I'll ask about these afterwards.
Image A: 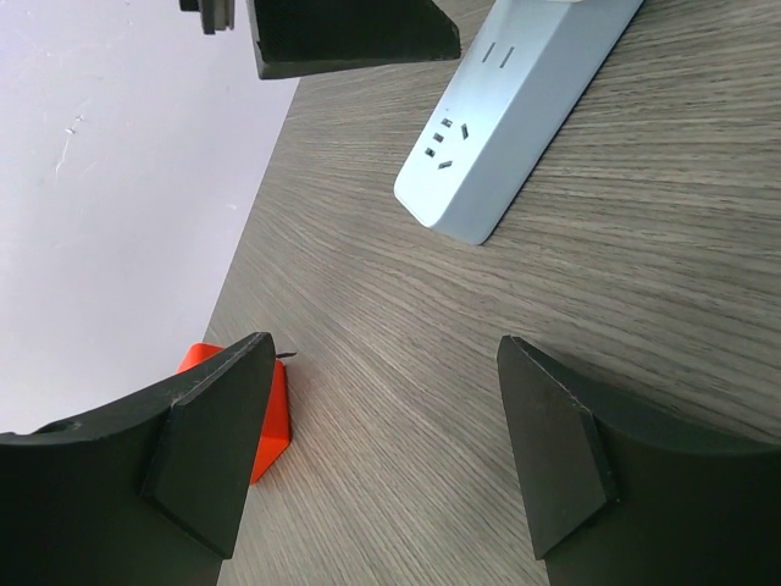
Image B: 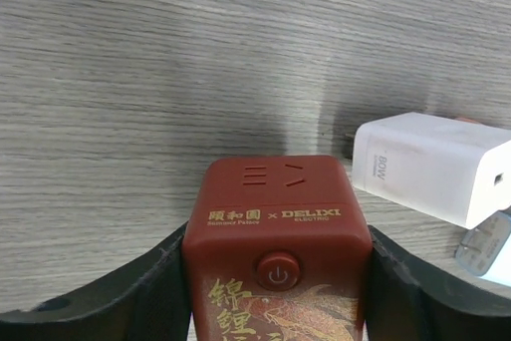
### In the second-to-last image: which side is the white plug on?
right

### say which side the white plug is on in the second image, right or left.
right

